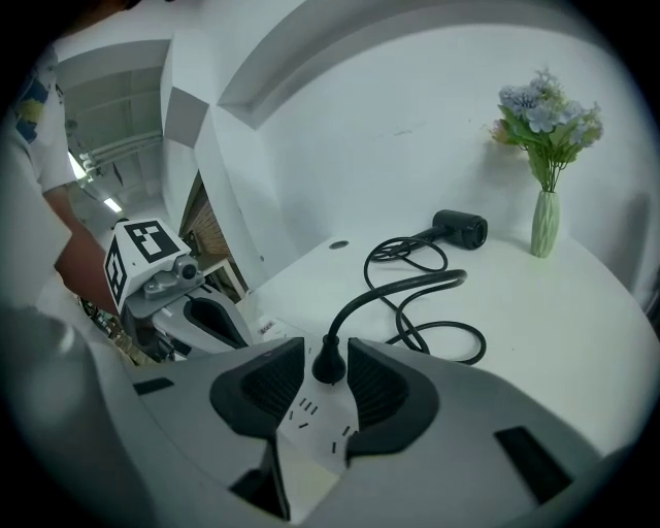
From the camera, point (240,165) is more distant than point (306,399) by 0.461 meters.
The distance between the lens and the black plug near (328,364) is 0.112 meters.
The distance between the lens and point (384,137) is 0.360 meters.
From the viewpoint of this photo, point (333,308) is 0.249 meters away.
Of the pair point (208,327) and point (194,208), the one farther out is point (194,208).
